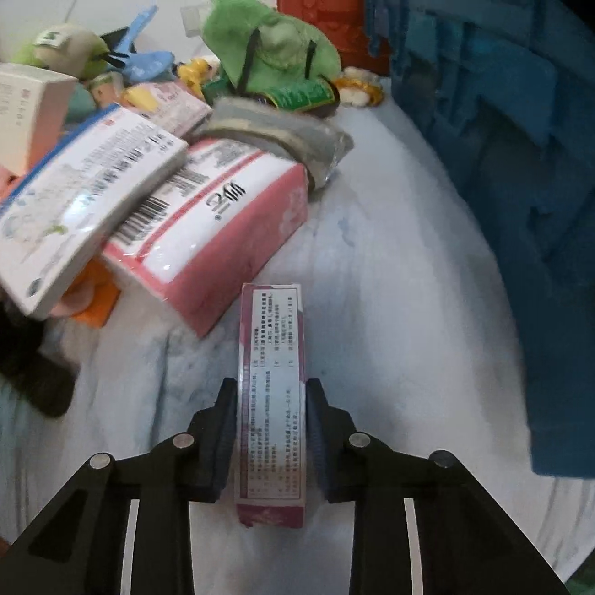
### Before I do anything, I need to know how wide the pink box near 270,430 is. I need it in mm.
22

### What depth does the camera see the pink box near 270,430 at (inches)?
3.5

